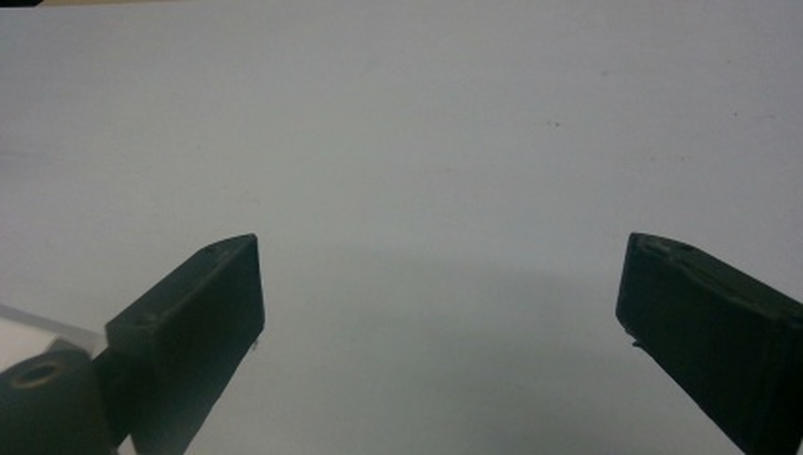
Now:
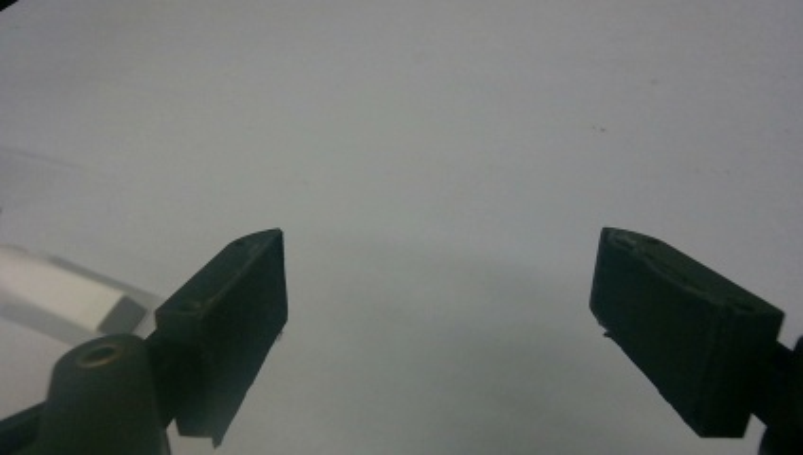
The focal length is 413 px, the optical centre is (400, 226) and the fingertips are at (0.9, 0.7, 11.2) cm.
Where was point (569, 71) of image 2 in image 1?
[521, 68]
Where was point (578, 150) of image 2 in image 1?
[541, 148]
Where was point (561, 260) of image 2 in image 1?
[547, 261]
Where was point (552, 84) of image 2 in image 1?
[506, 82]
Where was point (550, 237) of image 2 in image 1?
[525, 239]
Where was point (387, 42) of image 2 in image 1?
[338, 49]
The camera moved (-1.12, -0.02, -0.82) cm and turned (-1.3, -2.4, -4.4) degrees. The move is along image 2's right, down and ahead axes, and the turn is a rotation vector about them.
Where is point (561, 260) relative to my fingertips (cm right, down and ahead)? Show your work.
Match in image 1: (547, 261)
Lens distortion: small
Corrected for the turn = (547, 261) rotated by (1.3, 2.4, 4.4) degrees = (564, 264)
Disparity in y = 264 − 260 = 4 px, too small to triangulate
Estimated depth ≈ 17.3 cm
Right of the camera = (x − centre x) × depth ÷ focal length = (561 − 400) × 17.3 ÷ 413 = 6.7 cm
Down from the camera = (y − centre y) × depth ÷ focal length = (260 − 226) × 17.3 ÷ 413 = 1.4 cm
Offset = (right, down, depth) − fingertips = (6.7, 1.4, 17.3) − (0.9, 0.7, 11.2) = (5.8, 0.7, 6.1) cm
If I closed now, would that point be between the fingertips? no
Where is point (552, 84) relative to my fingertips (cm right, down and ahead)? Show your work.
Match in image 1: (506, 82)
Lens distortion: small
Corrected for the turn = (506, 82) rotated by (1.3, 2.4, 4.4) degrees = (537, 79)
Disparity in x = 537 − 552 = -15 px
Pixels from centre = 537 − 400 = 137 px
Depth = (focal length × move right − pixels from centre × move ahead) ÷ disparity = (413 × (-1.12) − 137 × (-0.82)) ÷ (-15) = (-462.56 − (-112.34)) ÷ (-15) = -350.22 ÷ (-15) = 23.3 cm
Right of the camera = (x − centre x) × depth ÷ focal length = (552 − 400) × 23.3 ÷ 413 = 8.6 cm
Down from the camera = (y − centre y) × depth ÷ focal length = (84 − 226) × 23.3 ÷ 413 = -8.0 cm
Offset = (right, down, depth) − fingertips = (8.6, -8.0, 23.3) − (0.9, 0.7, 11.2) = (7.7, -8.7, 12.1) cm
If I closed now, would that point be between the fingertips? no
